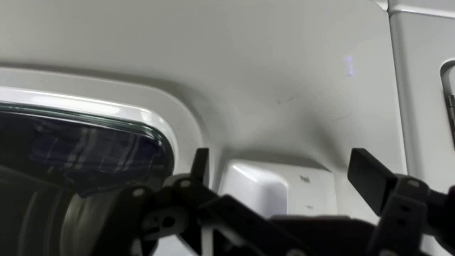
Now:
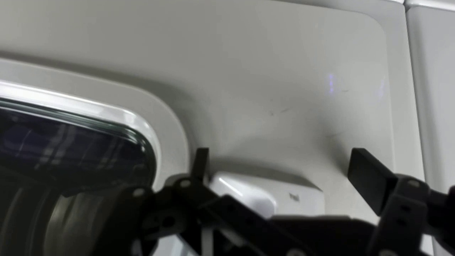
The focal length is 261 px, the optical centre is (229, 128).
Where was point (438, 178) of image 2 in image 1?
[418, 166]
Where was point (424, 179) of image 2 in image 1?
[406, 168]
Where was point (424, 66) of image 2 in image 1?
[406, 67]
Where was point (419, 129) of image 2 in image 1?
[402, 125]
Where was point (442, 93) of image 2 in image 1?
[421, 92]
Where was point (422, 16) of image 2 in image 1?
[403, 22]
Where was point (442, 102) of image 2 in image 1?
[421, 100]
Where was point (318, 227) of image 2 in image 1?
on the gripper
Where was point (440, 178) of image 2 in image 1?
[420, 167]
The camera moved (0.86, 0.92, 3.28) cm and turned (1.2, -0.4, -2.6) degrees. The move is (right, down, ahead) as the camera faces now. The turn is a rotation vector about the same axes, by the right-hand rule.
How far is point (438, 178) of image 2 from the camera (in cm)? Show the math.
Match in image 1: (418, 166)
Lens distortion: small
With the camera's turn undone = (418, 166) rotated by (-1.2, 0.4, 2.6) degrees = (419, 180)
Disparity in x = 419 − 438 = -19 px
Pixels from centre = 419 − 229 = 190 px
Depth = (focal length × move right − pixels from centre × move ahead) ÷ disparity = (261 × 0.86 − 190 × 3.28) ÷ (-19) = (224.46 − 623.2) ÷ (-19) = -398.74 ÷ (-19) = 21.0 cm
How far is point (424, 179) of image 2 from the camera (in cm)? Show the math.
Match in image 1: (406, 168)
Lens distortion: small
With the camera's turn undone = (406, 168) rotated by (-1.2, 0.4, 2.6) degrees = (407, 182)
Disparity in x = 407 − 424 = -17 px
Pixels from centre = 407 − 229 = 178 px
Depth = (focal length × move right − pixels from centre × move ahead) ÷ disparity = (261 × 0.86 − 178 × 3.28) ÷ (-17) = (224.46 − 583.84) ÷ (-17) = -359.38 ÷ (-17) = 21.1 cm
